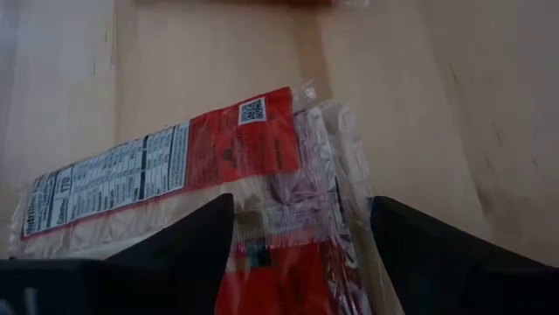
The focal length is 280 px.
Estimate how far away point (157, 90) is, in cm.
16.9
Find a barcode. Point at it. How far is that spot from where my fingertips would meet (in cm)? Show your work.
Where the fingertips would meet: pixel (307, 210), depth ≈ 11.0 cm
Barcode: pixel (253, 108), depth ≈ 11.4 cm
Ahead = object depth - fingertip depth = 11.4 - 11.0 = 0.4 cm
Right of the fingertips ≈ -2.1 cm
Down from the fingertips ≈ -4.0 cm
Total distance = √(ahead² + right² + down²) = √(0.4² + (-2.1)² + (-4.0)²) = 4.5 cm
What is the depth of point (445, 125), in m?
0.113
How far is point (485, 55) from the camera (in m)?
0.114
